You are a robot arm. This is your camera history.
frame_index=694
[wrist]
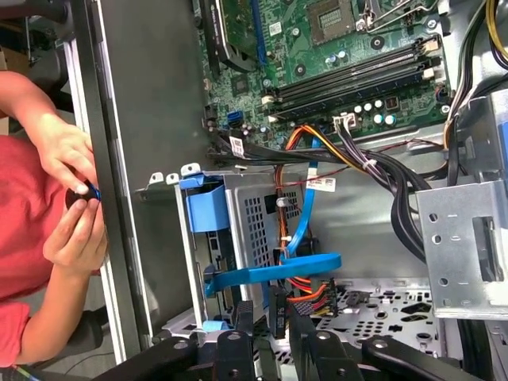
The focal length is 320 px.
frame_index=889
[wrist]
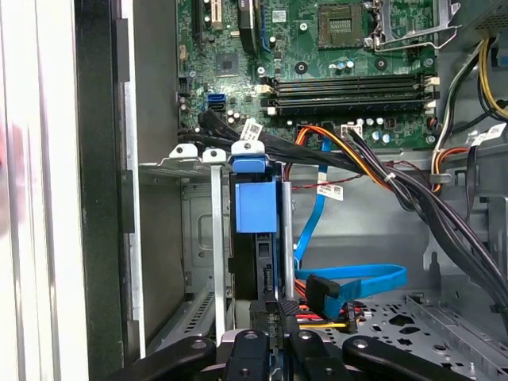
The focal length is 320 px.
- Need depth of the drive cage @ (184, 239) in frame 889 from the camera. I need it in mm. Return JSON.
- {"answer_mm": 324}
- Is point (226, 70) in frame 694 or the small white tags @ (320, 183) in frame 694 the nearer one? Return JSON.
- {"answer": "small white tags @ (320, 183) in frame 694"}
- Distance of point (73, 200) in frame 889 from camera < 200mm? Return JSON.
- {"answer": false}
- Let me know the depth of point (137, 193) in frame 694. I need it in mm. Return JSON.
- {"answer_mm": 249}
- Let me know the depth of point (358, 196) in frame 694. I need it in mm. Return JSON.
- {"answer_mm": 319}
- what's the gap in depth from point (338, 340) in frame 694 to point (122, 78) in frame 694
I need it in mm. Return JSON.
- {"answer_mm": 143}
